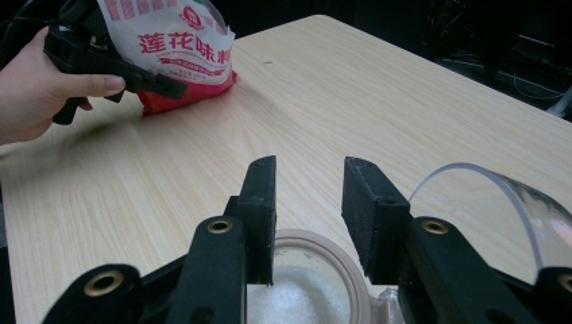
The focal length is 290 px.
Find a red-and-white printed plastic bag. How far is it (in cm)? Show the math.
Location: (172, 35)
Edge pixels: (123, 58), (226, 25)
Apparent size = √((226 − 123)² + (58 − 25)²) = 108 px
Real size ≈ 11.6 cm
Distance = focal length × real size ÷ apparent size = 290 × 11.6 ÷ 108 = 31.1 cm
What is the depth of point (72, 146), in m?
0.36
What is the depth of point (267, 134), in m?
0.37
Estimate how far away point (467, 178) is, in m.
0.32
